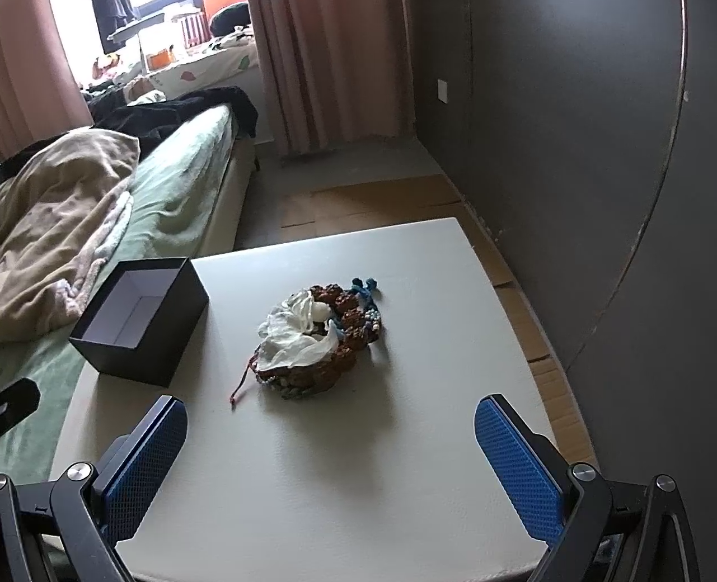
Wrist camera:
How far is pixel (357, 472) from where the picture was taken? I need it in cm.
21.1 centimeters
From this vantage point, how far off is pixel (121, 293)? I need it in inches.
12.6 inches
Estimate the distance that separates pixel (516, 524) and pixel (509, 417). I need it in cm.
15.2 centimeters
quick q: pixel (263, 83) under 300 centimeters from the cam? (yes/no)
yes
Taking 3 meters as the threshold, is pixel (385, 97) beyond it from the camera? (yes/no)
no
